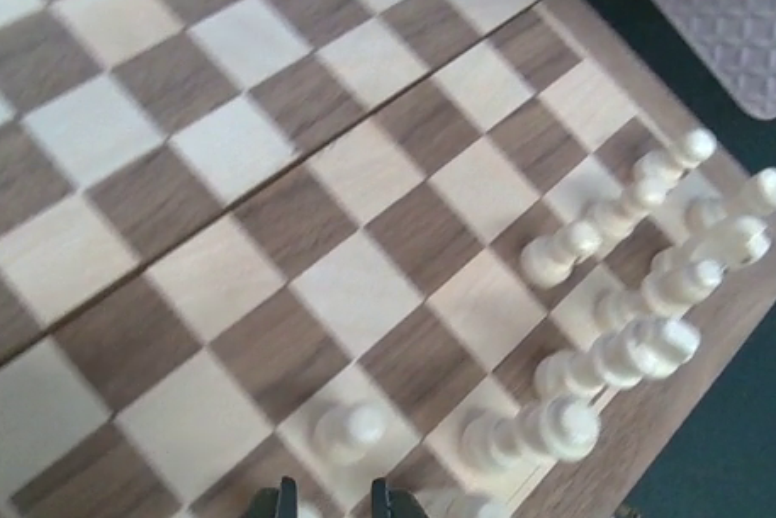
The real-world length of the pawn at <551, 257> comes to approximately 2.8 cm.
